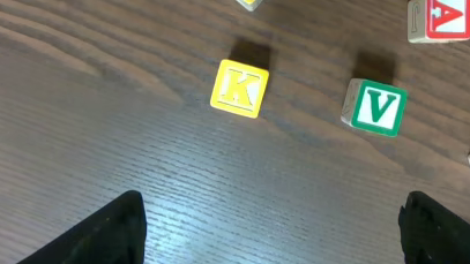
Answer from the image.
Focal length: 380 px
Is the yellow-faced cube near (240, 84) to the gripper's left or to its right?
Left

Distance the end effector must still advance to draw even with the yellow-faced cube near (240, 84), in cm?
13.3 cm

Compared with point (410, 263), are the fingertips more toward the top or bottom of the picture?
Top

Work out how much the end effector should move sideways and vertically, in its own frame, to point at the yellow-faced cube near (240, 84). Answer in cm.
Left 1.8 cm / down 3.0 cm

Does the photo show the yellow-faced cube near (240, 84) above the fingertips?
Yes

